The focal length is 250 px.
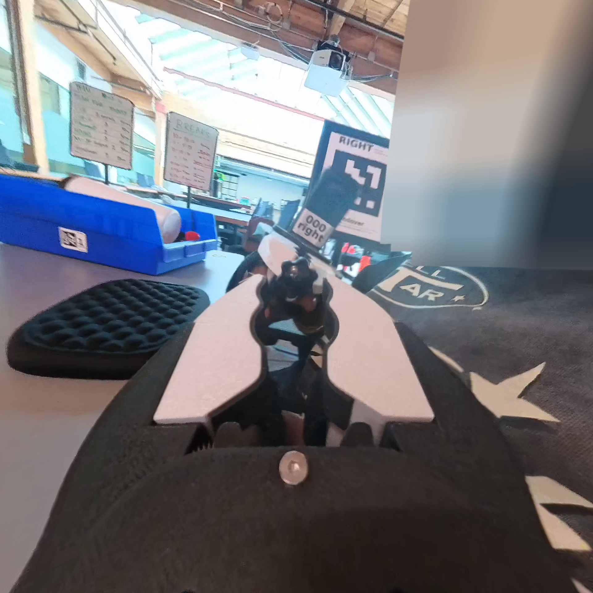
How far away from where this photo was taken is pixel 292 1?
10.246ft

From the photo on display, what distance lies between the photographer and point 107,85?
16.156ft

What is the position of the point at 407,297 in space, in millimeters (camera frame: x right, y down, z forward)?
(111, 1, 248)

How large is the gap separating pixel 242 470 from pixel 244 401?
2.0 centimetres

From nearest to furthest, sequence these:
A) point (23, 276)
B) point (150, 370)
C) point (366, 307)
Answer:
point (150, 370) < point (366, 307) < point (23, 276)

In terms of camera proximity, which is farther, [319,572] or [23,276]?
[23,276]

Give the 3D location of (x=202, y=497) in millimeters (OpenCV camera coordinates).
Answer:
(-17, 37, 45)

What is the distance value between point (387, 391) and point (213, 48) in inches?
237.71

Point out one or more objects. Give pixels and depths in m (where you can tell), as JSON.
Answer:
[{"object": "framed marker board", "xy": [356, 173]}, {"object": "blue bin", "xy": [106, 225], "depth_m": 0.369}, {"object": "grey table", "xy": [48, 417], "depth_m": 0.141}]

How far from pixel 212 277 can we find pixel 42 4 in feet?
21.70

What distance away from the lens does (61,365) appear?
16.7cm

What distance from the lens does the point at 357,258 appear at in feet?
6.88

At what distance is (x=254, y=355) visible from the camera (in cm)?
7.9

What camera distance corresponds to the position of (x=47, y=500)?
106mm

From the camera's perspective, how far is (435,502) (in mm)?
45

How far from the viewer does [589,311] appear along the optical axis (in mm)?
133

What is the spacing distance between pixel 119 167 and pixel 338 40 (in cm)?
348.6

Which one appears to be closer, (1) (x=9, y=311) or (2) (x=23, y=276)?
(1) (x=9, y=311)
